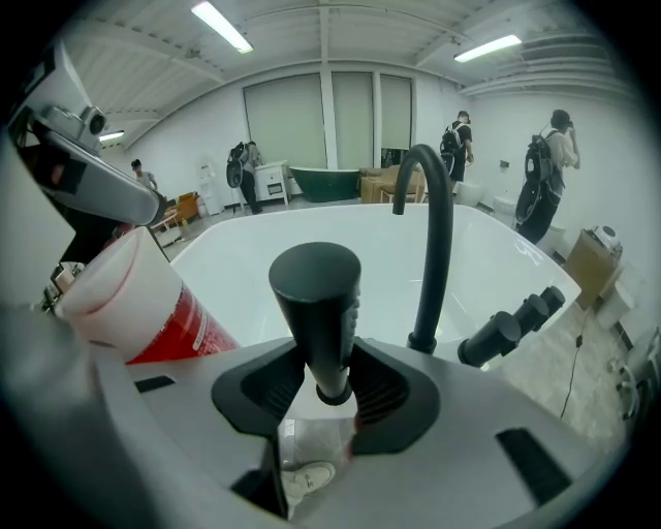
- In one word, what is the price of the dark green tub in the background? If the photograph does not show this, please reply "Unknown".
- Unknown
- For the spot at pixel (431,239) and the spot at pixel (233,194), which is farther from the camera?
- The spot at pixel (233,194)
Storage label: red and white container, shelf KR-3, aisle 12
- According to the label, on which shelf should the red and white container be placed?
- The container should be placed on shelf KR-3.
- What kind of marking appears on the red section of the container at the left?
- Pale printed lettering
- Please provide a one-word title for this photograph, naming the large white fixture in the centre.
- Bathtub
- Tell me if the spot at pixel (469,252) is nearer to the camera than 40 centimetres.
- No
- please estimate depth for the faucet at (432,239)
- About 13 centimetres
